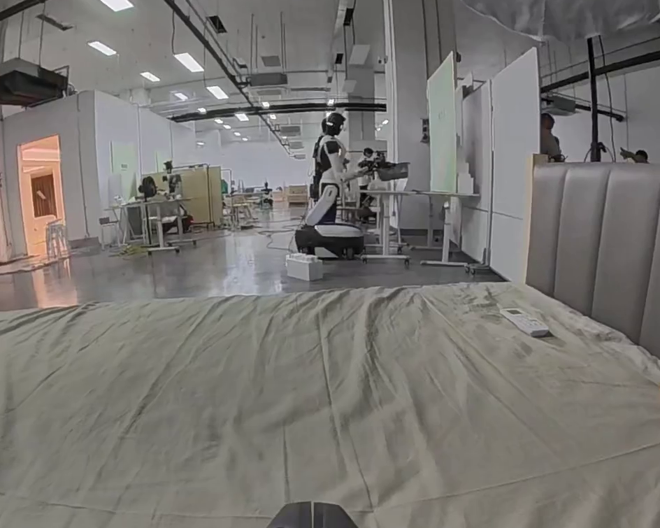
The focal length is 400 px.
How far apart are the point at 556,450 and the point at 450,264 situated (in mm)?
3650

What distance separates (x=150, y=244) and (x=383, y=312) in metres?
5.778

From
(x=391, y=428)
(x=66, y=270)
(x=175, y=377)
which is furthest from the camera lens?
(x=66, y=270)

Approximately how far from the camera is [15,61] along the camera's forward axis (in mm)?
4650

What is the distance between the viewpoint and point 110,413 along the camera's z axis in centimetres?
45.1

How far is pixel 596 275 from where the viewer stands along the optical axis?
2.474 feet

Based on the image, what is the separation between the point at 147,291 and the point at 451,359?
11.030ft

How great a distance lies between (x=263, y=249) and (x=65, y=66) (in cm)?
554.0

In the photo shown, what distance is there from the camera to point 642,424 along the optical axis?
38.5cm

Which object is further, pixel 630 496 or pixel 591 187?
pixel 591 187

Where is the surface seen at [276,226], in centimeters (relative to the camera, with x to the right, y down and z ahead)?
(-90.6, -64.6, 677.3)

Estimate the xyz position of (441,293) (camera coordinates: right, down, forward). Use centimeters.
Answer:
(29.3, 7.1, 101.6)

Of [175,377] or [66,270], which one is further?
[66,270]

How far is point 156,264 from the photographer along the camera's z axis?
4669 mm

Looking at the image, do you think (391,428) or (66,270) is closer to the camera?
(391,428)

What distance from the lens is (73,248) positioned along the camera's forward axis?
631.3 centimetres

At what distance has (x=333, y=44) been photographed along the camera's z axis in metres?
7.207

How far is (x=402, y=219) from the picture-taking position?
5.503 meters

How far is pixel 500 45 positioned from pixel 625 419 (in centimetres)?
762.1

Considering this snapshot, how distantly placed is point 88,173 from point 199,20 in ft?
11.373

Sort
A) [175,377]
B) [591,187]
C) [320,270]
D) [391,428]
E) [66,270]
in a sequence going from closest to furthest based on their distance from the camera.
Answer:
[391,428], [175,377], [591,187], [320,270], [66,270]

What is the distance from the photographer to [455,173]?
3.748 metres

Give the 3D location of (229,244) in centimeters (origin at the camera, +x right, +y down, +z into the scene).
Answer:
(-146.4, -31.2, 573.2)
